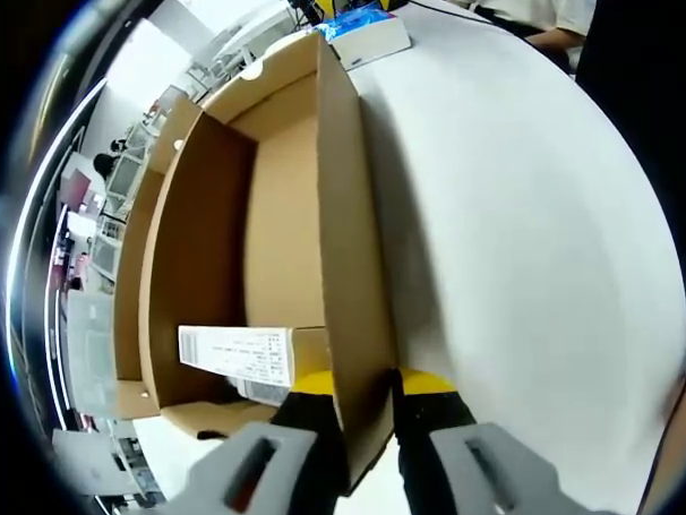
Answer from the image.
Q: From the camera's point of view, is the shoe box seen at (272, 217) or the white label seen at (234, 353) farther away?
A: the shoe box
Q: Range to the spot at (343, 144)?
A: 12.5 cm
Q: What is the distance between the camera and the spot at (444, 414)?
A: 6.2 cm
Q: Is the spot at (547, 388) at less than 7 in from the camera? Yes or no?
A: yes
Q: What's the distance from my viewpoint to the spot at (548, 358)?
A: 9.7 cm
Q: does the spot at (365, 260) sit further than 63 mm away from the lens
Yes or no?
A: yes
